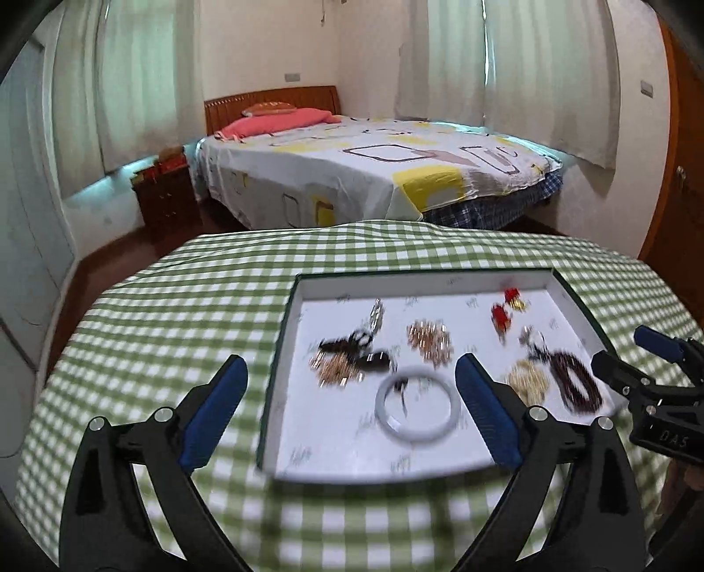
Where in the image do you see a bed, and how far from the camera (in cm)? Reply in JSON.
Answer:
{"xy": [374, 172], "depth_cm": 50.7}

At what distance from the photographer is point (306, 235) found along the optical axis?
430 millimetres

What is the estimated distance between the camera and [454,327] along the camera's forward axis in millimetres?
267

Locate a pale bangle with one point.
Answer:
(418, 407)

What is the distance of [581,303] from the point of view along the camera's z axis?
234mm

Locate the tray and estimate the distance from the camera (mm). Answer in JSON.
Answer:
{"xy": [282, 352], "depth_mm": 221}

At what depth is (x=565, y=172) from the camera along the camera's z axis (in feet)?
3.786

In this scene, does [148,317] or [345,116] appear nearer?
[148,317]

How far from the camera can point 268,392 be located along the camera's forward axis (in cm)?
17.9

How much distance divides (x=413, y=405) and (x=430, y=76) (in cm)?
205.1

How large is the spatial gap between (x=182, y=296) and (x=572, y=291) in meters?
0.511

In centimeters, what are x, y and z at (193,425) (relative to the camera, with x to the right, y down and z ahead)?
(-4.7, 4.2, 6.3)

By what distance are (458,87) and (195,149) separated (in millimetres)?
2015

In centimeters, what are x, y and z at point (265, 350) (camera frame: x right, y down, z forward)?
(-8.6, 6.5, 25.4)

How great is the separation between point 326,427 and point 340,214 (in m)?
0.510

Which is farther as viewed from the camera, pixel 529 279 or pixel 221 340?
pixel 529 279

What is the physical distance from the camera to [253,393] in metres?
0.215

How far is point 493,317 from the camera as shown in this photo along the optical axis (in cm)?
27.0

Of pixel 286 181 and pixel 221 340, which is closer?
pixel 221 340

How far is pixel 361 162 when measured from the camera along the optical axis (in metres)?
0.572
